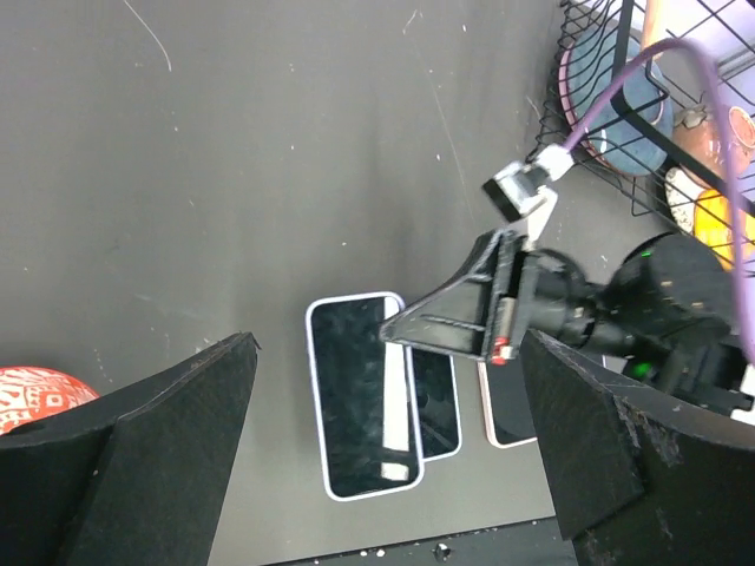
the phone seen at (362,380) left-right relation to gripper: Left
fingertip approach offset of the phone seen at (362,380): 11.5 centimeters
